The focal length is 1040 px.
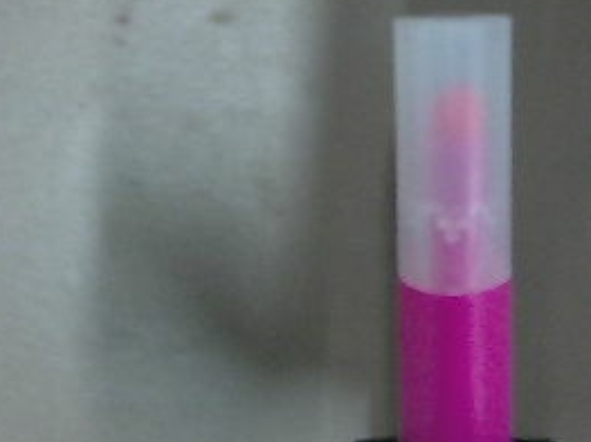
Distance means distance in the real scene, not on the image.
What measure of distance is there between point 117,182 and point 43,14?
29 millimetres

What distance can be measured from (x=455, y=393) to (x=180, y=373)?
0.187 feet

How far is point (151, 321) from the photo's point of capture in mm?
178

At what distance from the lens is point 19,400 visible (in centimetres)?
18.3

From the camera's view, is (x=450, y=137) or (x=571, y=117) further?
(x=571, y=117)

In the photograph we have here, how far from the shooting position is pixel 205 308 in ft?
0.582

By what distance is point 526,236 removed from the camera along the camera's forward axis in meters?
0.173

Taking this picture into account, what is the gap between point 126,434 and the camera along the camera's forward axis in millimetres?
185

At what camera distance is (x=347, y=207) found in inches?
6.77

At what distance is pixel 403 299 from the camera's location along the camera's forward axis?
0.147 meters

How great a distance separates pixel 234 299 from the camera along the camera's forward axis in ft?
0.580

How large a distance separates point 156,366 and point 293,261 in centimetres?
3.0

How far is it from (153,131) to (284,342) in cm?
4.2

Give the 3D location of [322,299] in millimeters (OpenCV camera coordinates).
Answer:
(5, 13, 176)

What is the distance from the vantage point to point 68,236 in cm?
17.5

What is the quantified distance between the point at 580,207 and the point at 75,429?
94 mm

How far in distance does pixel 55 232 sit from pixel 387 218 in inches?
2.14

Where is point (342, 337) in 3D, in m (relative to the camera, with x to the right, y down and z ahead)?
(0.008, 0.020, 0.178)

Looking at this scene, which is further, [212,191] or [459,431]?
[212,191]

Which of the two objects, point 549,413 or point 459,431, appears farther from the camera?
point 549,413

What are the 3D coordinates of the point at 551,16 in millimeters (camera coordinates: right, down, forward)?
(41, -33, 163)
